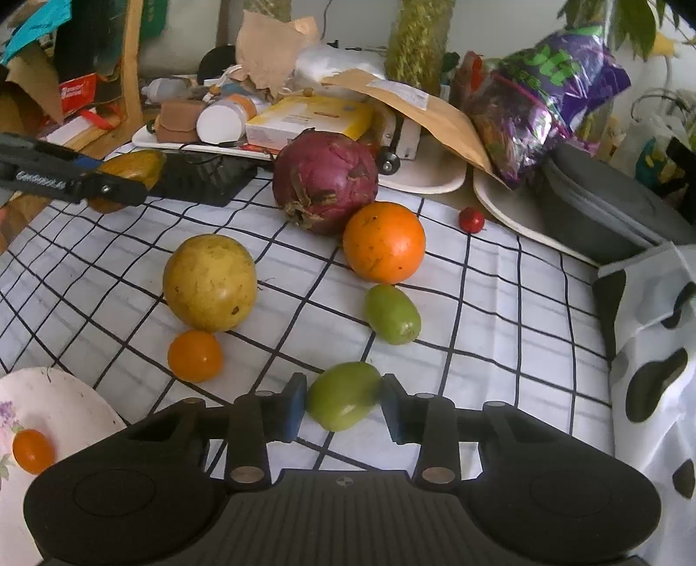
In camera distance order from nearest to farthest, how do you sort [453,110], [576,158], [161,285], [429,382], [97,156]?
1. [429,382]
2. [161,285]
3. [576,158]
4. [453,110]
5. [97,156]

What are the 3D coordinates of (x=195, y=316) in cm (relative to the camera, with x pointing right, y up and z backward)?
(-7.8, -0.7, -15.7)

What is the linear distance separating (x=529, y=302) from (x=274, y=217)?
0.684 feet

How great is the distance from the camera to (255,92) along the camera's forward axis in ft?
1.027

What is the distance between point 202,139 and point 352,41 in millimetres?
702

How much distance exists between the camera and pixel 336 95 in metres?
0.332

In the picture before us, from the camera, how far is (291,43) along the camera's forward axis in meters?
0.320

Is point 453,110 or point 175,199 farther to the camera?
point 453,110

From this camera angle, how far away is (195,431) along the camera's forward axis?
0.234 ft

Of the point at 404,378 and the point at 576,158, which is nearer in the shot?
the point at 404,378

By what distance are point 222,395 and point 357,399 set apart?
0.243 feet

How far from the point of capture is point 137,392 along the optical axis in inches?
6.17

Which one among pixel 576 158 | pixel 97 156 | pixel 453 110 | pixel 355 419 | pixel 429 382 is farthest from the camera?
pixel 97 156

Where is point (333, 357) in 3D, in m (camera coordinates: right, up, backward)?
(-0.006, -0.030, -0.181)

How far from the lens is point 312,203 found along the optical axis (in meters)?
0.200

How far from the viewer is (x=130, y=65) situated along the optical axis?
0.498 m

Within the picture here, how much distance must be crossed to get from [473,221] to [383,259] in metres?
0.110

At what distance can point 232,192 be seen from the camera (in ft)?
0.874

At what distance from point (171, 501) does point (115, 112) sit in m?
0.907

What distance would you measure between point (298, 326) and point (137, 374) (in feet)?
0.343

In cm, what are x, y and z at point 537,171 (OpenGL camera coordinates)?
(18.7, 12.9, -25.9)

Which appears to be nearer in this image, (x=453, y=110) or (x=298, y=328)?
(x=298, y=328)

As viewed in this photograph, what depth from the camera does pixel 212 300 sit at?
155mm
